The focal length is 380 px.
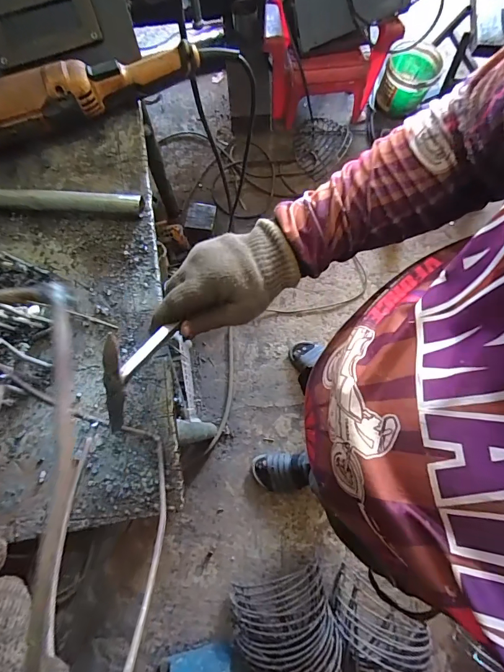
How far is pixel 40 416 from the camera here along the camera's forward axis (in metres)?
0.372

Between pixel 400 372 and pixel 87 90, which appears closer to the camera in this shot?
pixel 400 372

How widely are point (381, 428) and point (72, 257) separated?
1.185 ft

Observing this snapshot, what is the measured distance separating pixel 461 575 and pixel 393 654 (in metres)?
1.040

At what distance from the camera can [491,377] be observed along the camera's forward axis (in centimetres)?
21.8

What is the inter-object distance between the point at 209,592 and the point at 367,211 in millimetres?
1210

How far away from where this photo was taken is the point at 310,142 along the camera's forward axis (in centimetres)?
140.8

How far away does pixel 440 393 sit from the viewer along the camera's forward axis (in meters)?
0.240

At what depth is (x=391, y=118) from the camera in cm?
148.0

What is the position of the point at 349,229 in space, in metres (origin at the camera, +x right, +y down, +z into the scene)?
(0.089, -0.100, 0.348)

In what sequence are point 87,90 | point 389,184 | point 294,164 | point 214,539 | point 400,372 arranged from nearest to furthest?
point 400,372 → point 389,184 → point 87,90 → point 214,539 → point 294,164

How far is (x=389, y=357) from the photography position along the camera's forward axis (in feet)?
0.875

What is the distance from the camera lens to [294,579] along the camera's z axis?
108.5cm

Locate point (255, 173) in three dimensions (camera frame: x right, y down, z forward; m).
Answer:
(0.013, -0.636, 1.432)

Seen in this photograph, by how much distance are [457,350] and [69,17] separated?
57.1cm

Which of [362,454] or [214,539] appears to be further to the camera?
[214,539]

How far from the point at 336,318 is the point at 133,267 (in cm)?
101.5

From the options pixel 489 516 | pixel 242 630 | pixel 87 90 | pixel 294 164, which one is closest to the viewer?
pixel 489 516

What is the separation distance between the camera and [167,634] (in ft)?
3.719

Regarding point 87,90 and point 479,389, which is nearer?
point 479,389

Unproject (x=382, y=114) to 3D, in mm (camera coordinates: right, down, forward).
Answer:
(514, -881, 1466)

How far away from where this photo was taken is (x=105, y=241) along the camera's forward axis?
0.417 m

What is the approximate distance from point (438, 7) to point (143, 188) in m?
1.464
